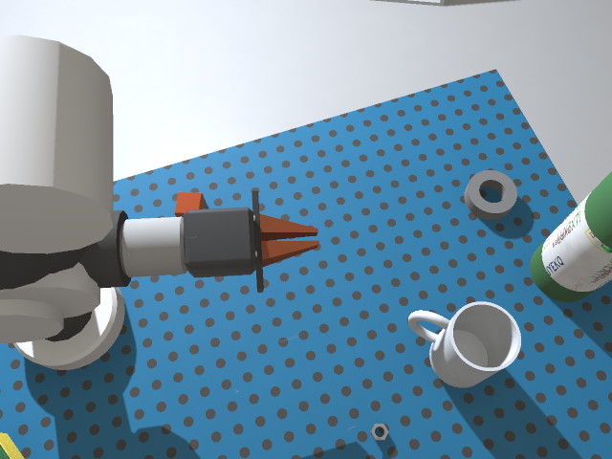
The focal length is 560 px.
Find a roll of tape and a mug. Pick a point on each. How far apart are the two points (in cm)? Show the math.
Roll of tape: pixel (495, 184), depth ~ 69.4 cm
Mug: pixel (473, 338), depth ~ 62.4 cm
Offset across the image ~ 18.6 cm
Depth offset = 69.4 - 62.4 = 7.0 cm
Straight-line distance = sqrt(offset across the image**2 + depth offset**2) = sqrt(18.6**2 + 7.0**2) = 19.9 cm
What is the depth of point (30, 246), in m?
0.35
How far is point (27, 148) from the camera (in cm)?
29.5
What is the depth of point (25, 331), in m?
0.51
